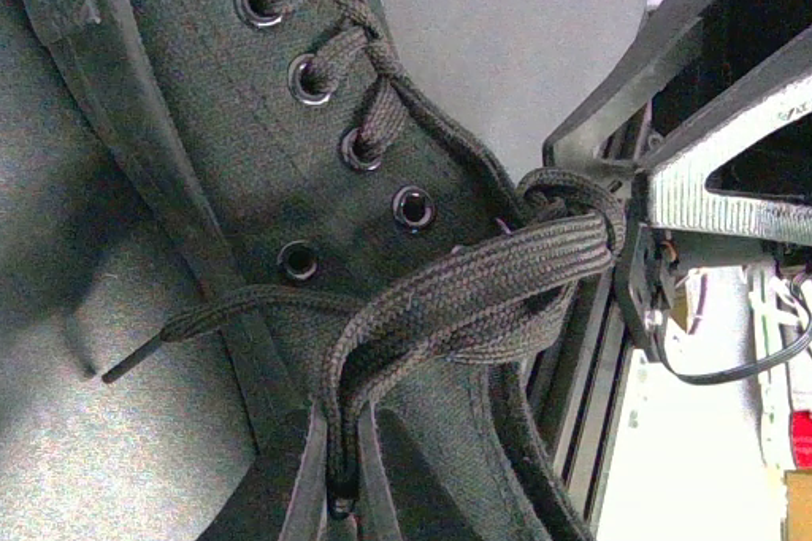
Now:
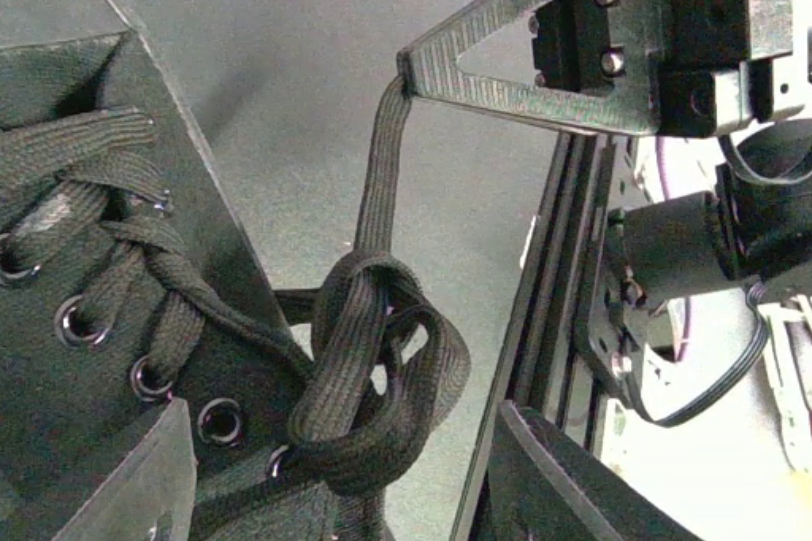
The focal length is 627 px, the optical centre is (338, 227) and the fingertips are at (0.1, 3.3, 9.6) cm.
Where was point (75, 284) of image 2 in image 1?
[309, 43]
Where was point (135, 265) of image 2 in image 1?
[358, 41]
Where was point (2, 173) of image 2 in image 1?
out of view
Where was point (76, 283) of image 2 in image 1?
[310, 42]
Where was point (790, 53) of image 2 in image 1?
out of view
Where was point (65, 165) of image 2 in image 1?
out of view
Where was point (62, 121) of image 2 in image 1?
out of view
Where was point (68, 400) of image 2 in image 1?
[289, 150]
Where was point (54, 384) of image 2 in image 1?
[278, 132]
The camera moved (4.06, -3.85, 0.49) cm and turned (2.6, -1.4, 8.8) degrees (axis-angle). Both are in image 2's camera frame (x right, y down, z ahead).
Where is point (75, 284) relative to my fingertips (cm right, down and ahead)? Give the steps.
Match in image 1: (309, 43)
Lens distortion: small
Corrected for the turn = (309, 43) rotated by (-2.6, 1.4, -8.8) degrees = (299, 79)
Disparity in x = 299 - 75 = 224 px
Pixels from centre = 299 - 338 = -39 px
Depth = (focal length · move right - pixels from centre · move ahead) / disparity = (627 · 4.06 - (-39) · 0.49) / 224 = (2545.62 - (-19.11)) / 224 = 2564.73 / 224 = 11.4 cm
Right of the camera = (x - centre x) · depth / focal length = (75 - 338) · 11.4 / 627 = -4.8 cm
Down from the camera = (y - centre y) · depth / focal length = (284 - 227) · 11.4 / 627 = 1.0 cm
From the fingertips = (right, down, depth) - fingertips = (-4.8, 1.0, 11.4) - (0.1, 3.3, 9.6) = (-4.9, -2.3, 1.8) cm
If I closed now, would that point be between the fingertips? no
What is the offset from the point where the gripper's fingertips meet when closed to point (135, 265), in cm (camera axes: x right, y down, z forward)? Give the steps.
Match in image 1: (358, 41)
Lens distortion: small
Corrected for the turn = (358, 41) rotated by (-2.6, 1.4, -8.8) degrees = (347, 69)
Disparity in x = 347 - 135 = 212 px
Pixels from centre = 347 - 338 = 9 px
Depth = (focal length · move right - pixels from centre · move ahead) / disparity = (627 · 4.06 - 9 · 0.49) / 212 = (2545.62 - 4.41) / 212 = 2541.21 / 212 = 12.0 cm
Right of the camera = (x - centre x) · depth / focal length = (135 - 338) · 12.0 / 627 = -3.9 cm
Down from the camera = (y - centre y) · depth / focal length = (265 - 227) · 12.0 / 627 = 0.7 cm
From the fingertips = (right, down, depth) - fingertips = (-3.9, 0.7, 12.0) - (0.1, 3.3, 9.6) = (-4.0, -2.6, 2.4) cm
If I closed now, would that point be between the fingertips? no
